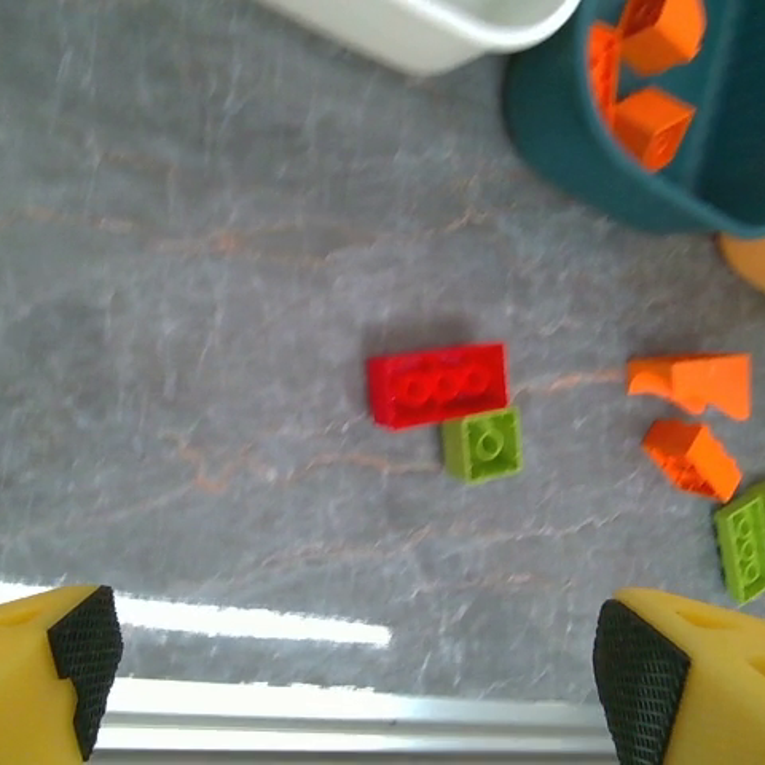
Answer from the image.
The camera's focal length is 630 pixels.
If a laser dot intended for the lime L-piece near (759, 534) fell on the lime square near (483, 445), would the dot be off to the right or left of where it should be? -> left
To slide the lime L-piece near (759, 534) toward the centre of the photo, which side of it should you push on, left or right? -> right
